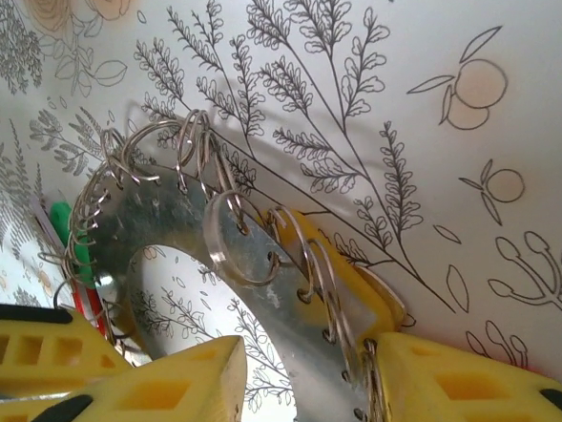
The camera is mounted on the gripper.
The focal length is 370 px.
**Tell me if the gripper is on the right or left side of the green tag at (79,249) as shown in the photo.
A: right
B: left**
A: right

**As pictured, are the gripper fingers to the right or the left of the red tag at (91,304)?
A: right
B: left**
A: right

**If the gripper moves 14 centimeters forward, will its fingertips undershoot the green tag at (79,249)?
A: No
B: Yes**
A: No

